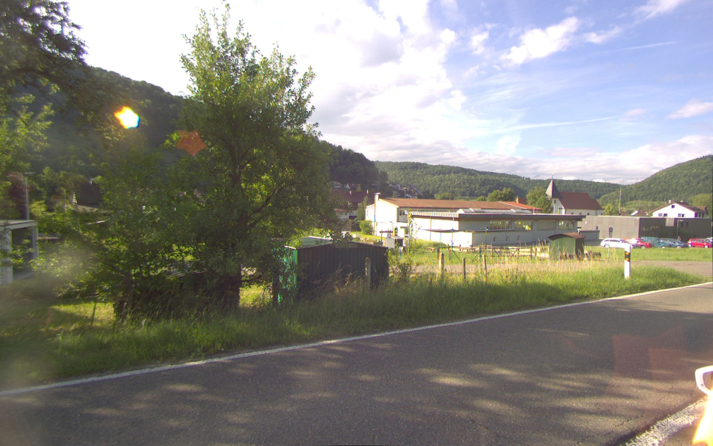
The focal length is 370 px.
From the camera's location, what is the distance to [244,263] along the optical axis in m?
5.45

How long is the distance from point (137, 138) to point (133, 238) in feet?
5.30

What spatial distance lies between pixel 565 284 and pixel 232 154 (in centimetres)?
771

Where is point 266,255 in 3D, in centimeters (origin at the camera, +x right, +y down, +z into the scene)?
(-160, 49, 627)

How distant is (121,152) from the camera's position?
6.20m

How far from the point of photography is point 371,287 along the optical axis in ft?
27.1

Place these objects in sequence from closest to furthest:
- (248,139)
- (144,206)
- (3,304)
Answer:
(144,206)
(248,139)
(3,304)

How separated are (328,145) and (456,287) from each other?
161 inches

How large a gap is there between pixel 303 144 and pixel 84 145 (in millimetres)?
3353

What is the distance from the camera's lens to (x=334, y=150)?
7.16 m

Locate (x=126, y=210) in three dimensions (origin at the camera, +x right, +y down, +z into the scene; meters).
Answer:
(-4.03, -0.24, 6.34)

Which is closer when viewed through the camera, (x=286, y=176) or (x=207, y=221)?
(x=207, y=221)

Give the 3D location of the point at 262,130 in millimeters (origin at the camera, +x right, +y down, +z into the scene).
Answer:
(-1667, -1576, 6303)

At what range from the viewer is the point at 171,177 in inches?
227

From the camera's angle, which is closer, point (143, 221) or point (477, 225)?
point (143, 221)

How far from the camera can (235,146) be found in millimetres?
6553

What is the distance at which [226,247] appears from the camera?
5536 millimetres

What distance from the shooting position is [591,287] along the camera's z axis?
844cm

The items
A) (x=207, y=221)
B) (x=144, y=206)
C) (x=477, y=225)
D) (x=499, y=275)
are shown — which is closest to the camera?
(x=144, y=206)

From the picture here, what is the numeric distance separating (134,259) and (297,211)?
2962mm

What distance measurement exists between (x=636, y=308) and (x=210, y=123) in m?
8.38

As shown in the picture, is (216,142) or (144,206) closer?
(144,206)

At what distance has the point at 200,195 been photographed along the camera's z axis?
6.29 meters
